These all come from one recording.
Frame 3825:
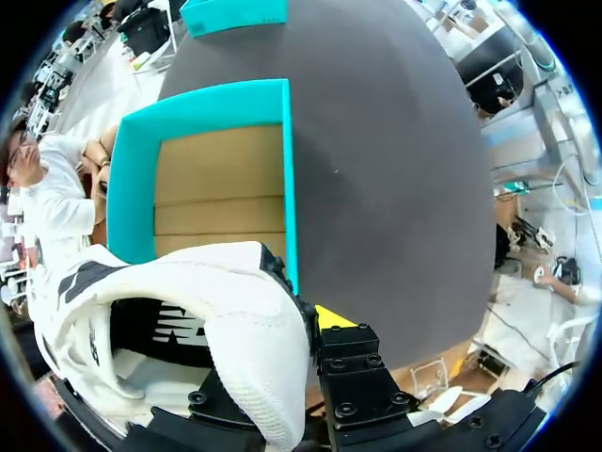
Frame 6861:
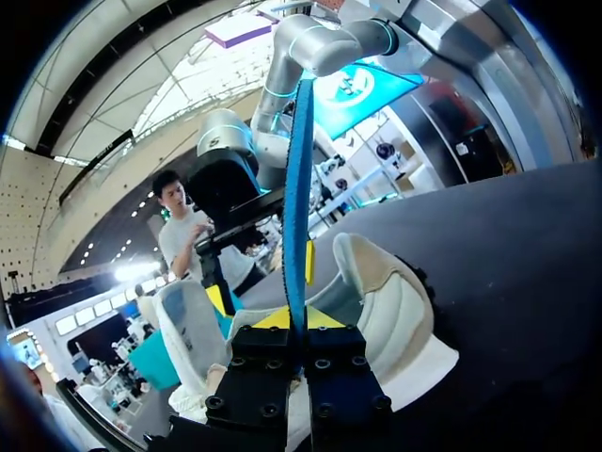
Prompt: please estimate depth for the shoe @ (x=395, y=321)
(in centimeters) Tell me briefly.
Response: The shoe @ (x=395, y=321) is at a depth of 9 centimetres.

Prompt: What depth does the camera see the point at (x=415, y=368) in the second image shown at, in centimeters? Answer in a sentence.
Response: Along the camera's viewing axis, the point at (x=415, y=368) in the second image shown is 9 centimetres out.

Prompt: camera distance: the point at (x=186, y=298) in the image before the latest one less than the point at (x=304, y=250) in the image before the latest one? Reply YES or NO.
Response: YES

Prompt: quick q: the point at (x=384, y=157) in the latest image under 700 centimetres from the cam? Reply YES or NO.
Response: YES

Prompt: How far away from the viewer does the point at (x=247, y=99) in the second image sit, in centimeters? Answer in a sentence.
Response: The depth at the point at (x=247, y=99) in the second image is 499 centimetres.

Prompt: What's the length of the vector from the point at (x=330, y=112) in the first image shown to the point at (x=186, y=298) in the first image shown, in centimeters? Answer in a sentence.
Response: The vector from the point at (x=330, y=112) in the first image shown to the point at (x=186, y=298) in the first image shown has a length of 42 centimetres.

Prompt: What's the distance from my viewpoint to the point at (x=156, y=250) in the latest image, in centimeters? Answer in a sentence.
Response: From where the picture was taken, the point at (x=156, y=250) in the latest image is about 577 centimetres away.

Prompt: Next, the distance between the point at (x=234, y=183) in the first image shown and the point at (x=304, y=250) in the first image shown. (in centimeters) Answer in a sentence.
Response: Between the point at (x=234, y=183) in the first image shown and the point at (x=304, y=250) in the first image shown, the distance is 18 centimetres.

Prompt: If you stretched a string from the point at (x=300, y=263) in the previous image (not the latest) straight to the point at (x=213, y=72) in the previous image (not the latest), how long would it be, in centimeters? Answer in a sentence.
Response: The real-world distance between the point at (x=300, y=263) in the previous image (not the latest) and the point at (x=213, y=72) in the previous image (not the latest) is approximately 50 centimetres.

